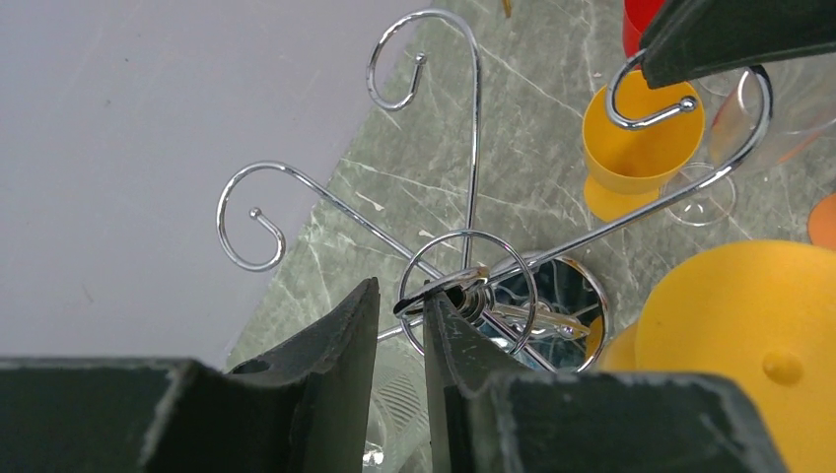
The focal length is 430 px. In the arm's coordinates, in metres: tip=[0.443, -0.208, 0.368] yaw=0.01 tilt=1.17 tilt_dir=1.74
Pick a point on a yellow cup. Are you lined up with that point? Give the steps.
Yellow cup: at (634, 158)
Spot straight below the gripper: (526, 329)
Gap right in the image ≈ 0.118 m
Gap up in the image ≈ 0.155 m
Image right, in the arm's axes = (cos(yaw), sin(yaw)) = (cos(0.01), sin(0.01)) = (1.000, 0.010)
Image up, in the arm's axes = (-sin(yaw), cos(yaw)) = (-0.010, 1.000)
Move = gap right × image right + gap up × image up = 0.118 × (1.000, 0.010) + 0.155 × (-0.010, 1.000) = (0.116, 0.156) m
Goal = tip + move = (0.443, -0.208) + (0.116, 0.156) = (0.559, -0.052) m
Length of the move = √(0.116² + 0.156²) = 0.194 m
Lined up (within 0.02 m)? 0.194 ≥ 0.02, so no
